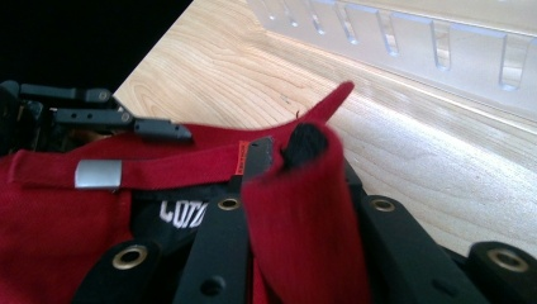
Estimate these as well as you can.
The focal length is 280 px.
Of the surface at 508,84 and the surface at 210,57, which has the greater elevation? surface at 508,84
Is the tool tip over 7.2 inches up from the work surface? no
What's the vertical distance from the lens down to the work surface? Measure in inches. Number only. 8.2
